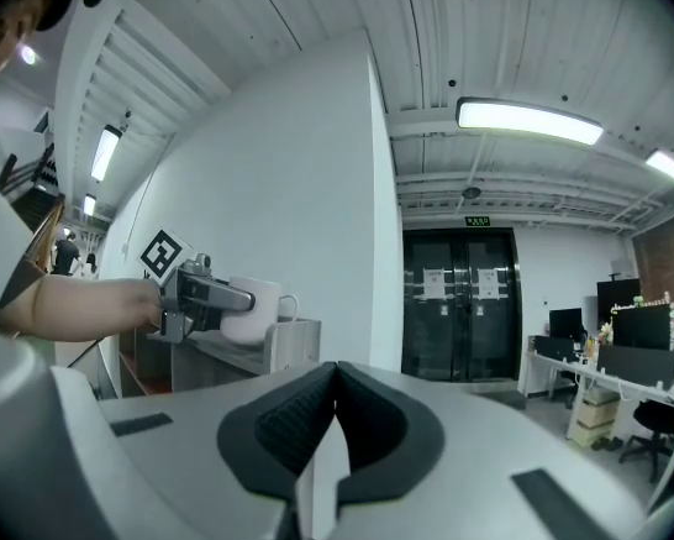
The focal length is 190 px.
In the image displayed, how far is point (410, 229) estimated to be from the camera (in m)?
3.059

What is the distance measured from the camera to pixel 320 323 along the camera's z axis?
318mm

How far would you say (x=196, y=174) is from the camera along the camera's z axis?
684 mm

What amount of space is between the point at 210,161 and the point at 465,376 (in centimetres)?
364.5

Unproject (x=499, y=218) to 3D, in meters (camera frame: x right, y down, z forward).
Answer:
(2.253, -0.719, 2.066)

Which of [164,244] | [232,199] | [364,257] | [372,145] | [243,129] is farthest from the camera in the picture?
[243,129]

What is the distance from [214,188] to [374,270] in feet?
2.116

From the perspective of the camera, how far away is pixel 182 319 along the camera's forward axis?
209 millimetres

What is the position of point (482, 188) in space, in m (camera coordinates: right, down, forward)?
(1.636, -0.918, 1.698)

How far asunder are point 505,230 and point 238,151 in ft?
12.130

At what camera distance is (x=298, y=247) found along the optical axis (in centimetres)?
37.5

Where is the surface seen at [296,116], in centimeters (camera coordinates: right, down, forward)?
(-13.0, -50.4, 50.3)

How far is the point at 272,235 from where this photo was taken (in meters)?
0.408

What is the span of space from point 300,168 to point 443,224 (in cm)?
305.6

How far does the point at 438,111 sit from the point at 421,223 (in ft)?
6.400

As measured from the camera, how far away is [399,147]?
63.81 inches

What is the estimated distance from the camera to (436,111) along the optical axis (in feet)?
3.652

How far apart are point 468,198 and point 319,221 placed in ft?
6.621

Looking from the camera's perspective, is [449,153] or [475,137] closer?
[475,137]

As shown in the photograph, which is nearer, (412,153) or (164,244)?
(164,244)

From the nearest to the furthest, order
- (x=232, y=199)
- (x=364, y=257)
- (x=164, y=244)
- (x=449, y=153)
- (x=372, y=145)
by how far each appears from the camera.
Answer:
(x=164, y=244) → (x=364, y=257) → (x=372, y=145) → (x=232, y=199) → (x=449, y=153)

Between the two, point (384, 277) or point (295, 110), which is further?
point (295, 110)

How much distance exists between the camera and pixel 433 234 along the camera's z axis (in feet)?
9.613
